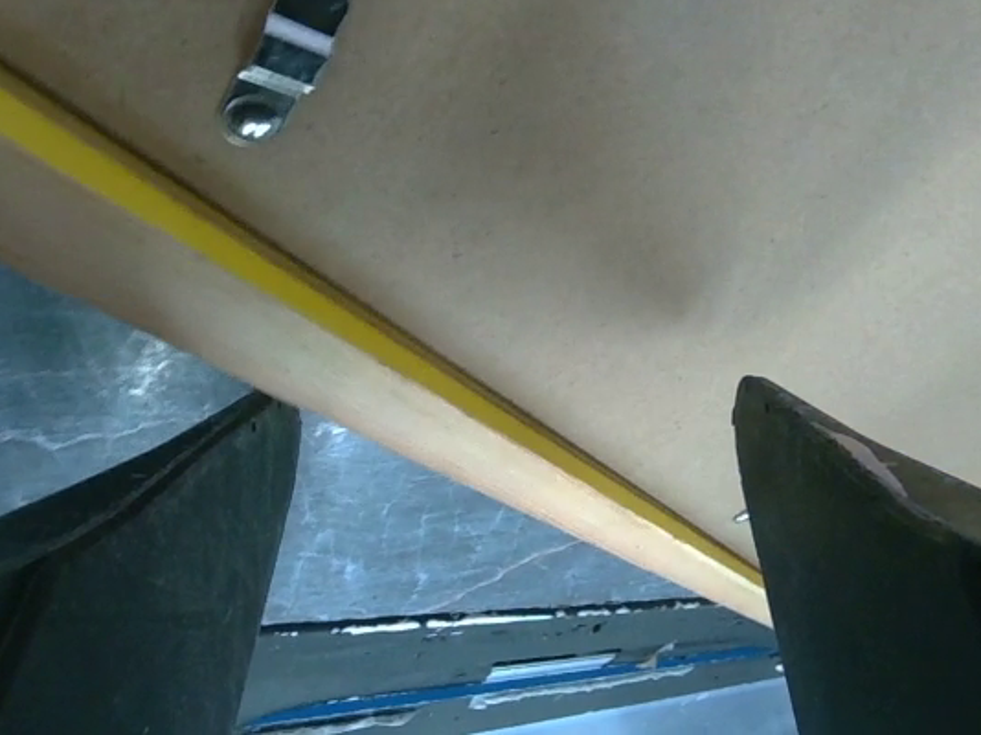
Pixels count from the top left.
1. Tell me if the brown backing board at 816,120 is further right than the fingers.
yes
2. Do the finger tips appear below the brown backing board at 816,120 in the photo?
Yes.
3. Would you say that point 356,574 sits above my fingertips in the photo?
No.
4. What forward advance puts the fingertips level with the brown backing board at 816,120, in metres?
0.028 m along the approach axis.
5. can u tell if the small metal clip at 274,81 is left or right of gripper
The answer is left.
